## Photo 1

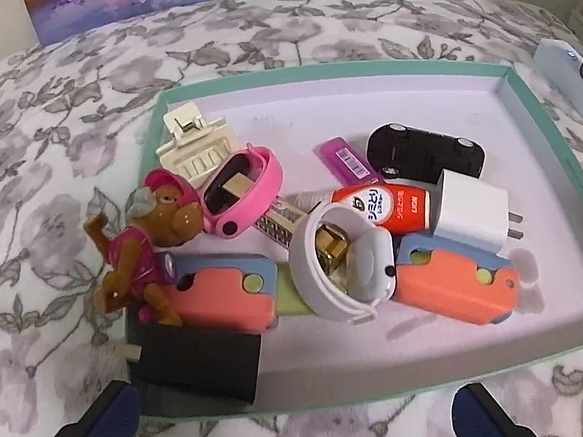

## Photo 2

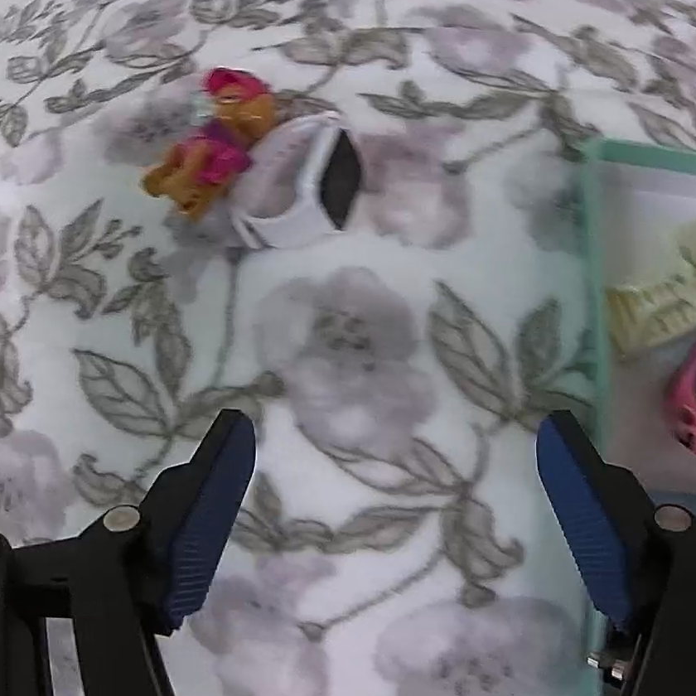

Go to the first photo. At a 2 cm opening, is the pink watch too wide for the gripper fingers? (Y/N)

Y

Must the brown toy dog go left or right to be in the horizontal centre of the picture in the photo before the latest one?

right

